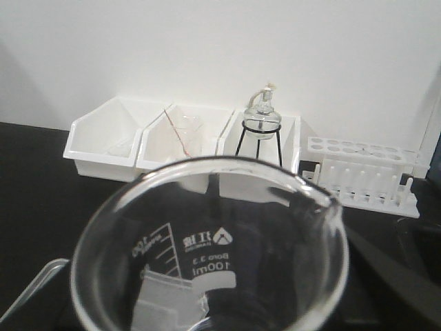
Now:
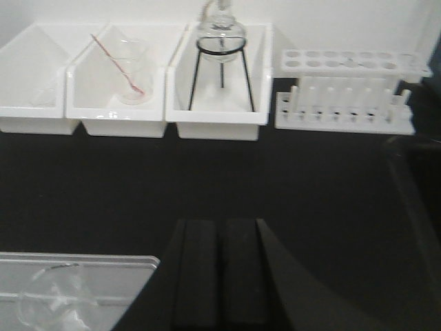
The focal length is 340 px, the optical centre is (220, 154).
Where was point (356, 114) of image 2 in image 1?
[369, 196]
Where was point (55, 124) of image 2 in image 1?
[124, 172]
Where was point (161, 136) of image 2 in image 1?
[204, 191]
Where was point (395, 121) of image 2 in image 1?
[402, 205]
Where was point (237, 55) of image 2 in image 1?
[273, 135]
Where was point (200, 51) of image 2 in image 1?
[245, 129]
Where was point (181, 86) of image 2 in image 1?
[226, 154]
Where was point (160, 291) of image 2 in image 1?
on the gripper
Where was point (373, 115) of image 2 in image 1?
[384, 198]
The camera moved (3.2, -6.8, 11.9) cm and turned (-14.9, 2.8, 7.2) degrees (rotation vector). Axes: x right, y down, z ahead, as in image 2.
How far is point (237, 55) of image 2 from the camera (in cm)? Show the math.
Match in image 1: (273, 135)
Lens distortion: small
Without the rotation = (273, 135) rotated by (14.9, -2.8, -7.2) degrees = (250, 38)
Parallax in y = 38 - 55 = -17 px
Pixels from centre = 38 - 154 = -116 px
Depth = (focal length · move down - pixels from centre · move ahead) / parallax = (340 · (-6.8) - (-116) · 11.9) / (-17) = (-2312 - (-1380.4)) / (-17) = -931.6 / (-17) = 54.8 cm
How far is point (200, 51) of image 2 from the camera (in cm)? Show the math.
Match in image 1: (245, 129)
Lens distortion: small
Without the rotation = (245, 129) rotated by (14.9, -2.8, -7.2) degrees = (220, 35)
Parallax in x = 220 - 200 = 20 px
Pixels from centre = 220 - 220 = 0 px
Depth = (focal length · move right - pixels from centre · move ahead) / parallax = (340 · 3.2 - 0 · 11.9) / 20 = (1088 - 0) / 20 = 1088 / 20 = 54.4 cm
